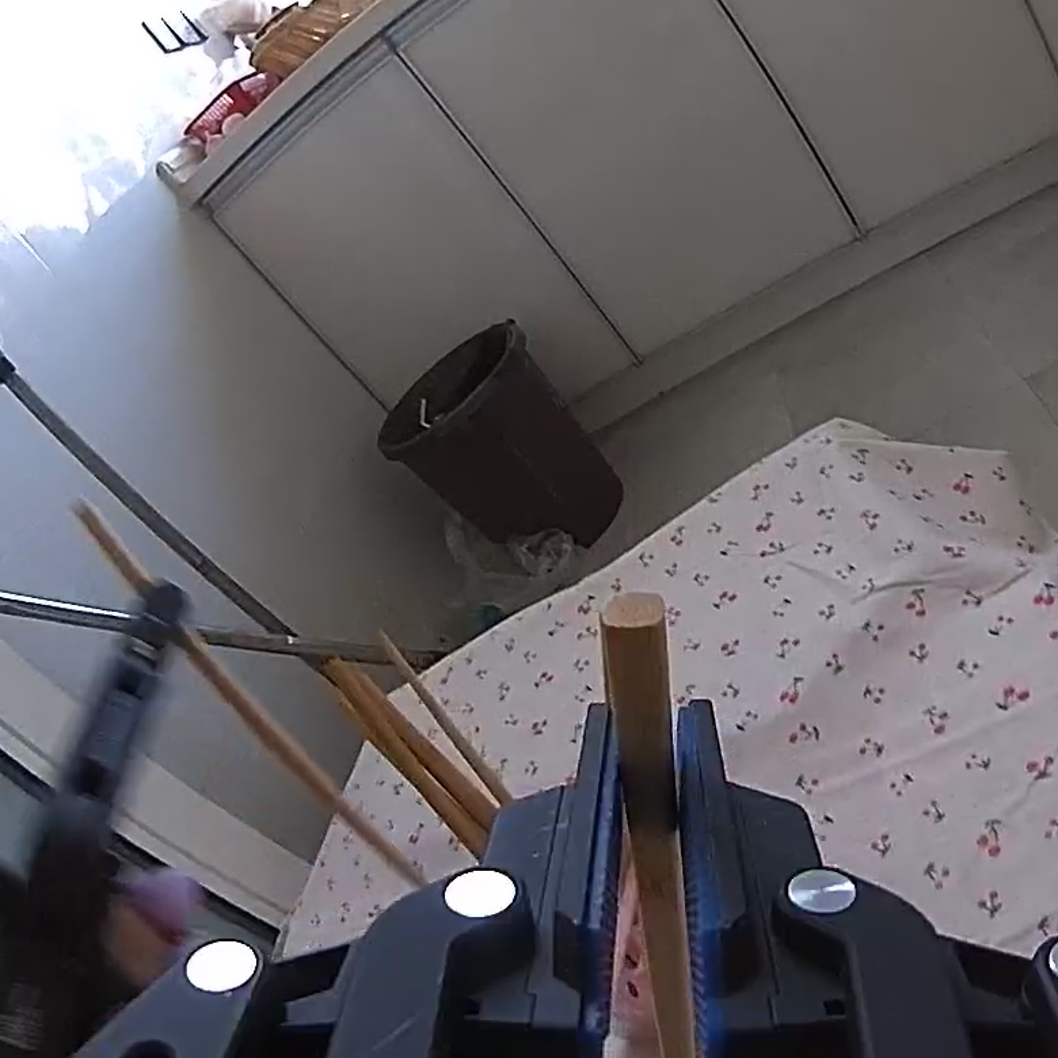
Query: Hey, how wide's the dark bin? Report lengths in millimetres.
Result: 212
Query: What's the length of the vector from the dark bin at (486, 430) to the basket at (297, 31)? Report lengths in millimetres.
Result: 706
